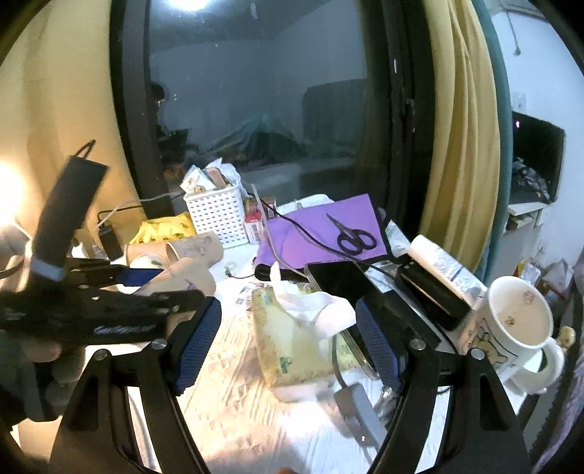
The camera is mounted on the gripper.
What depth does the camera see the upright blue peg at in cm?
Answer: There isn't an upright blue peg in this view.
Range to the tissue pack in cm?
Answer: 18.5cm
What's the z-distance of the spot at pixel 167,167 from the camera in cm?
Answer: 46.1cm
